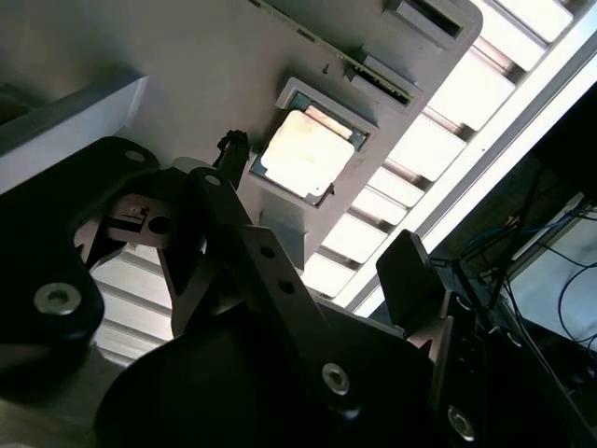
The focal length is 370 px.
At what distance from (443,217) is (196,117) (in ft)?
0.573

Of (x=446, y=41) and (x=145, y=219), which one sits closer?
(x=145, y=219)

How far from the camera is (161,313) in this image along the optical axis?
0.309 metres

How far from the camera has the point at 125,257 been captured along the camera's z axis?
27.8 centimetres

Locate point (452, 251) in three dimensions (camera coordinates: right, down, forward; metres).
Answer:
(0.554, 0.108, 1.312)

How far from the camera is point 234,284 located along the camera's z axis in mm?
91

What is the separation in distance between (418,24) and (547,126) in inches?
4.51

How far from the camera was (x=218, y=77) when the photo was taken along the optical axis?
201mm

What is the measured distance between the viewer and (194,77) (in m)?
0.201

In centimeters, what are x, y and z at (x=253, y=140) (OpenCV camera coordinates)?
(-2.6, -4.8, 22.0)

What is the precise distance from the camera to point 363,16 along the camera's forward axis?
0.603ft

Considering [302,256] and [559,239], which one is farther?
[559,239]

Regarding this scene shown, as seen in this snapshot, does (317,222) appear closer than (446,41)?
No

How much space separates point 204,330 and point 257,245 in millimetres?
24

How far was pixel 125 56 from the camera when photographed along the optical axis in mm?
196

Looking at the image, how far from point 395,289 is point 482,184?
0.463ft

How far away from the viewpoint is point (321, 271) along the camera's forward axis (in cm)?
28.3

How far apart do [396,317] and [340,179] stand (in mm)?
118

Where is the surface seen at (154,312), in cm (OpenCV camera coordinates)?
(-11.9, 7.6, 30.7)

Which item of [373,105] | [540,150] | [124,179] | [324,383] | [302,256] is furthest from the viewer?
[540,150]

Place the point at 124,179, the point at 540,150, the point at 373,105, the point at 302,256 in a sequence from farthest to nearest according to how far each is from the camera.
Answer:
the point at 540,150 → the point at 302,256 → the point at 373,105 → the point at 124,179

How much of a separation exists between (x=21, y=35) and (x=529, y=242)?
112.3 cm

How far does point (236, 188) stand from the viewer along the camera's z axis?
0.414ft
